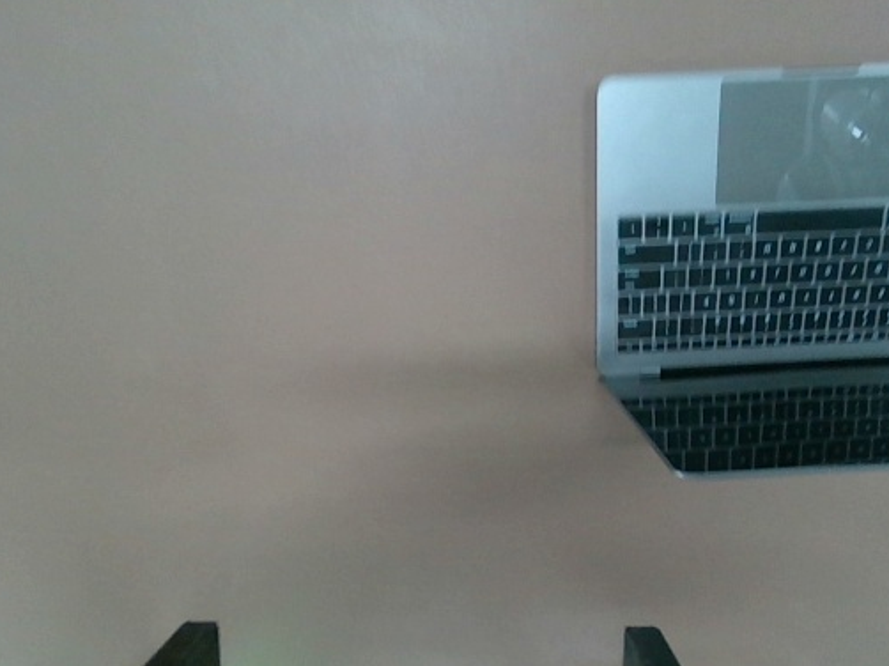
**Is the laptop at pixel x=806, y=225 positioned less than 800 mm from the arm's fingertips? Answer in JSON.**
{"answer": true}

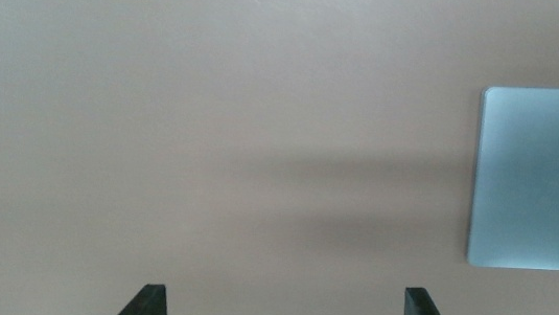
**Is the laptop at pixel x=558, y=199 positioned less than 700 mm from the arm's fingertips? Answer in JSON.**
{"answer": true}

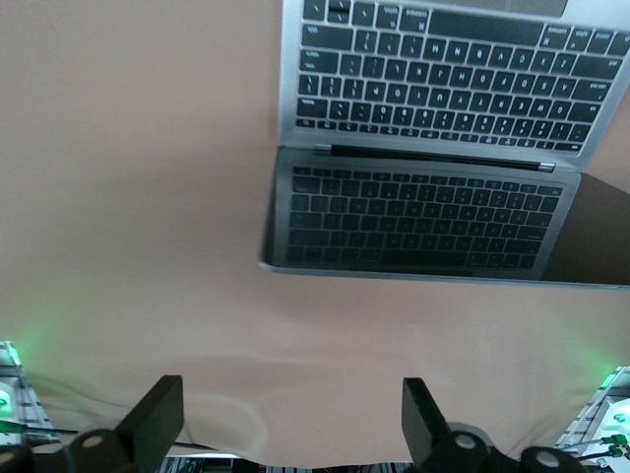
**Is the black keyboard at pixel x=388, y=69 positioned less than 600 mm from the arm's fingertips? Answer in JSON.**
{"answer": true}

